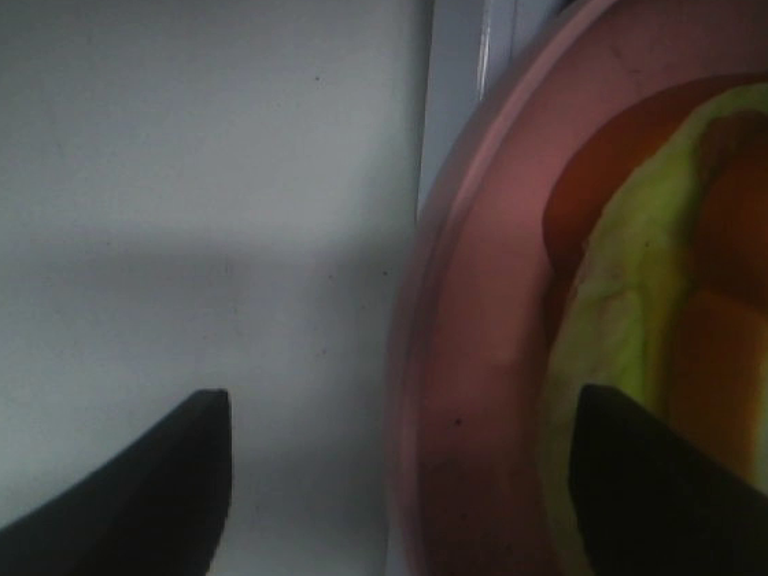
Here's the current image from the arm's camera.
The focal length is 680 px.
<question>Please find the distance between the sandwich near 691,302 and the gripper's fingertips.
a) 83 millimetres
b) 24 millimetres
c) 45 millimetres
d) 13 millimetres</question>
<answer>a</answer>
